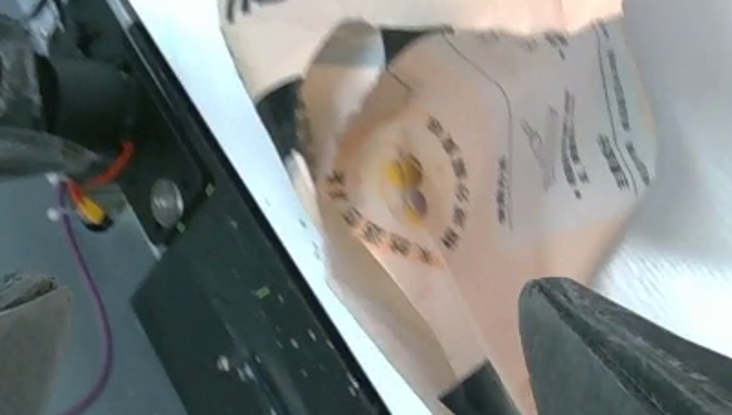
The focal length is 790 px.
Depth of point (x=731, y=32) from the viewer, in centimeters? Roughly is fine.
Around 30 centimeters
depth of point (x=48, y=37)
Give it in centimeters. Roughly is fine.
Around 57 centimeters
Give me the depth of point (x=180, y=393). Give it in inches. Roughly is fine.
Around 20 inches
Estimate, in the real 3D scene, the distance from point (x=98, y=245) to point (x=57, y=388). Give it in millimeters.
Around 136 millimeters
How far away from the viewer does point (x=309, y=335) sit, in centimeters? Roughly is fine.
Around 44 centimeters
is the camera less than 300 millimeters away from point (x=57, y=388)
No
